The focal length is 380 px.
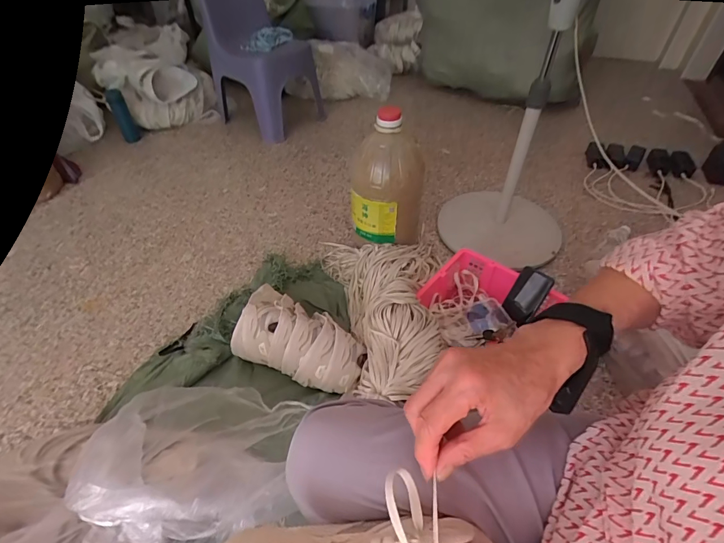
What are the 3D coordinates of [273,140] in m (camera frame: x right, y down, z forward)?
(-0.351, -0.518, 1.502)

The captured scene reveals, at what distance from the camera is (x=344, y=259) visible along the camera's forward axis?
117.5 cm

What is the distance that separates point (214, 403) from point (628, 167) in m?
2.23

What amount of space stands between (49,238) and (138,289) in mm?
401

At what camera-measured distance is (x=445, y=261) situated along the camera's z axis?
1.24 meters

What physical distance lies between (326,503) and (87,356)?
86.2 cm

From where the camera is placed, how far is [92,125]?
1.42 metres

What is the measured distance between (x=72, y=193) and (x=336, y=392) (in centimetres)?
118.1

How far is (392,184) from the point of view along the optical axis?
0.99 m

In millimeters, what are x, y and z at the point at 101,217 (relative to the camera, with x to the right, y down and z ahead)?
(-847, -175, 1239)

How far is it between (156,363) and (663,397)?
0.93m

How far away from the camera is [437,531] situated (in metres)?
0.28

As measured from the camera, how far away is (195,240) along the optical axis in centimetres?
118.8

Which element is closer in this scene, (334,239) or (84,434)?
(84,434)

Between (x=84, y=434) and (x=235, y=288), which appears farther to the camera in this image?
(x=235, y=288)

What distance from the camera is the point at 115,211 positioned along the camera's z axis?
1.26 meters

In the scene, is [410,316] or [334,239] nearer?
[410,316]

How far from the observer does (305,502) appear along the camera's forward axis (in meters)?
0.33

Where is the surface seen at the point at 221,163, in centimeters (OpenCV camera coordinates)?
(-53.0, -40.8, 143.9)

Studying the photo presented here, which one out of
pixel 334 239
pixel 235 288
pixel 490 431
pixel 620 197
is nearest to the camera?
pixel 490 431

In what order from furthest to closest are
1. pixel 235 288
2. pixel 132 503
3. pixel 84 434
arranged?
pixel 235 288
pixel 84 434
pixel 132 503

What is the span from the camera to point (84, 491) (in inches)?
18.11

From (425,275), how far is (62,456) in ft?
2.88
